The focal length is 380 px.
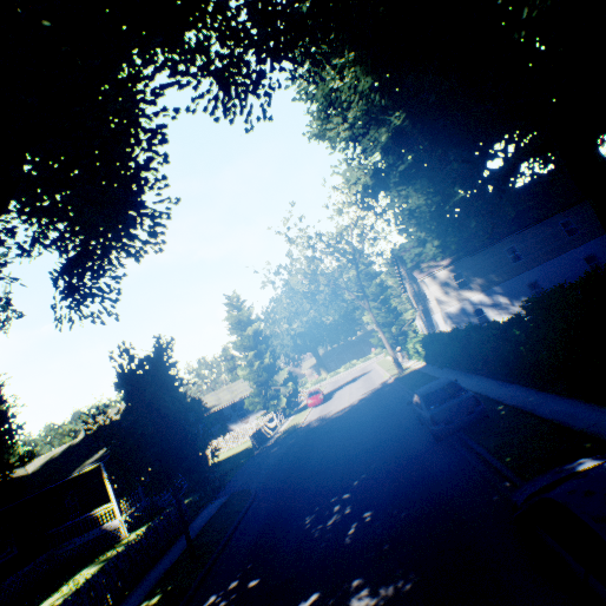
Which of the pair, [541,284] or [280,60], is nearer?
[280,60]

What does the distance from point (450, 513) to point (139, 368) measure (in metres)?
11.0

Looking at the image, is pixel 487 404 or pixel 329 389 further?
pixel 329 389

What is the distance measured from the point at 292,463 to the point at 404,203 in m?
19.1

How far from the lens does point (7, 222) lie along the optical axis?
610 inches

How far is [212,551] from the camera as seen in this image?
12.8 meters

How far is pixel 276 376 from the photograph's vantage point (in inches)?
1694

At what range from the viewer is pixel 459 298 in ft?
111

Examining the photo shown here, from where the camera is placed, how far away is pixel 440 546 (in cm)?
775

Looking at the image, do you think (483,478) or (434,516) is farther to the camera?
(483,478)

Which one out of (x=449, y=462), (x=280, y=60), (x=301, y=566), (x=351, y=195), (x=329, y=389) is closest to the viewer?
(x=301, y=566)

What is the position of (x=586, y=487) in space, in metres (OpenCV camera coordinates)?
(3.29, 2.14, 4.65)

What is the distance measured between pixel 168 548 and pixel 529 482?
47.6 ft

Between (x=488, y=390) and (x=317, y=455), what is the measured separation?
869 cm

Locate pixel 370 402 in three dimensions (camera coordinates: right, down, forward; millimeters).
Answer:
(4852, 7171, 27901)

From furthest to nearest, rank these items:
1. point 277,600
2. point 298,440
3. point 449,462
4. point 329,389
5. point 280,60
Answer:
1. point 329,389
2. point 298,440
3. point 280,60
4. point 449,462
5. point 277,600

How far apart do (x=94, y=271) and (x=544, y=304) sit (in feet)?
76.4

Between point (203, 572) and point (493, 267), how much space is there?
31.8 meters

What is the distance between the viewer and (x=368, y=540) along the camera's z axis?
918 cm

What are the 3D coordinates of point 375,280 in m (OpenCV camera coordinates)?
(10.10, -3.32, 53.65)

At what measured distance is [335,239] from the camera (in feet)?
122

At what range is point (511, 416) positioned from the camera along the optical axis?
12.5m

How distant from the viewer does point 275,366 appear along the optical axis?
43.4 metres
